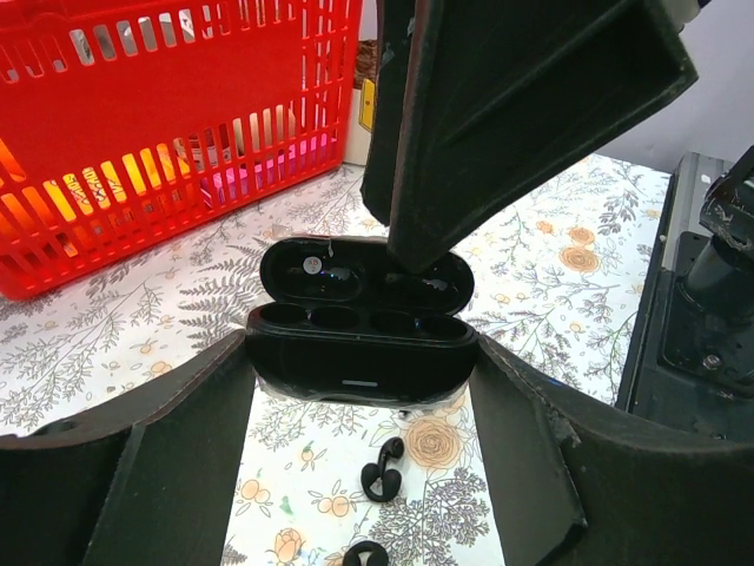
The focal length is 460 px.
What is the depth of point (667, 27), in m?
0.095
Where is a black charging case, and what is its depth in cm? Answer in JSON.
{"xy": [357, 329], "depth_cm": 12.7}
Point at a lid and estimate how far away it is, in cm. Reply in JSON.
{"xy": [302, 270], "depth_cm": 14.3}
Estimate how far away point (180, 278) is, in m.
0.443
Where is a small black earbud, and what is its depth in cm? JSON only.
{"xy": [394, 448], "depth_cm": 31.1}
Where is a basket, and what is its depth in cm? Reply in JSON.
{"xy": [156, 117], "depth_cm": 38.5}
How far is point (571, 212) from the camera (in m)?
0.526
